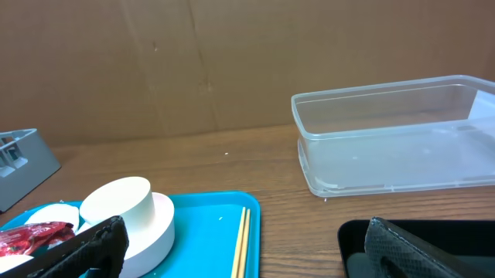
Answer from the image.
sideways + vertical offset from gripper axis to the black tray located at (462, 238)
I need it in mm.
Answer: 216 millimeters to the right, then 123 millimeters down
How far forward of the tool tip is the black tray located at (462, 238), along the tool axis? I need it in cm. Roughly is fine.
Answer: around 11 centimeters
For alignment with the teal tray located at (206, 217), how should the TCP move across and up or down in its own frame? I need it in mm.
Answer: 57 millimeters to the left, then 186 millimeters down
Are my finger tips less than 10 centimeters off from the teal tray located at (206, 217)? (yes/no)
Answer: no
